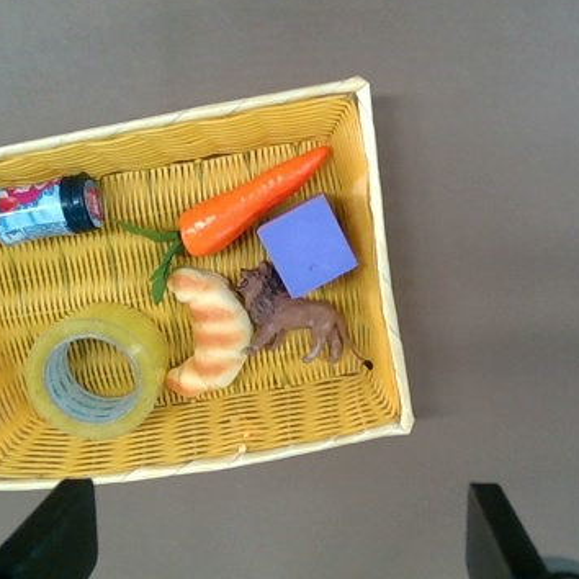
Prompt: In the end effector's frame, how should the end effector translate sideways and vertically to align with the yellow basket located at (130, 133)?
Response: Left: 136 mm / up: 124 mm

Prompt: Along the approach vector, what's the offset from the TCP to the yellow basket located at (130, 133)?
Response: Approximately 330 mm

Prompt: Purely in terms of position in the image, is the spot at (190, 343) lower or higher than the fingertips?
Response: Higher

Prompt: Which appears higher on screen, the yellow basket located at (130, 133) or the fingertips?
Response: The yellow basket located at (130, 133)

